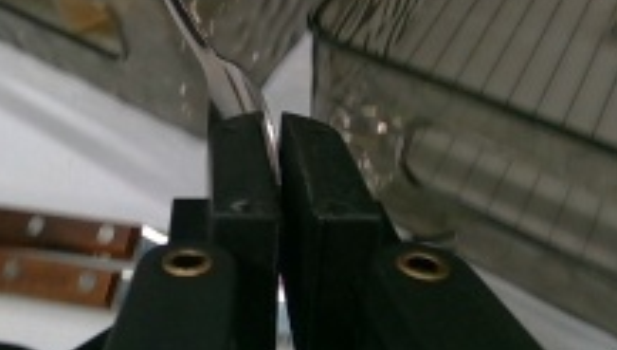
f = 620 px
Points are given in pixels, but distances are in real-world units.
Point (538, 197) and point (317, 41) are 7 centimeters apart.
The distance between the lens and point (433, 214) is 20 centimeters.
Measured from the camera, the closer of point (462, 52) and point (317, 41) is point (317, 41).
